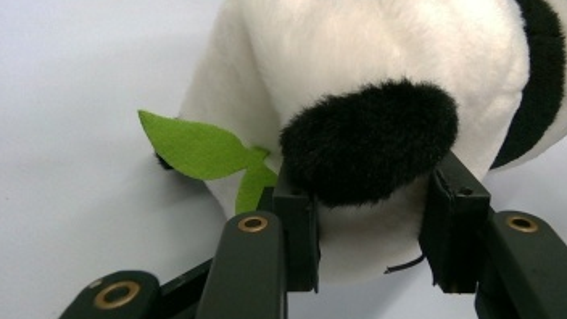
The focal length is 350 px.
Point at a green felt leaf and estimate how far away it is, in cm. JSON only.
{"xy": [198, 147], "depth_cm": 11.1}
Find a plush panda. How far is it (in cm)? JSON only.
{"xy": [389, 60], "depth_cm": 9.9}
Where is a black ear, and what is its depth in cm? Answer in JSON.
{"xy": [371, 137], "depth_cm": 8.6}
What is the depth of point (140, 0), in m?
0.215
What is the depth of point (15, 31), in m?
0.166
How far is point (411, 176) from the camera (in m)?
0.081
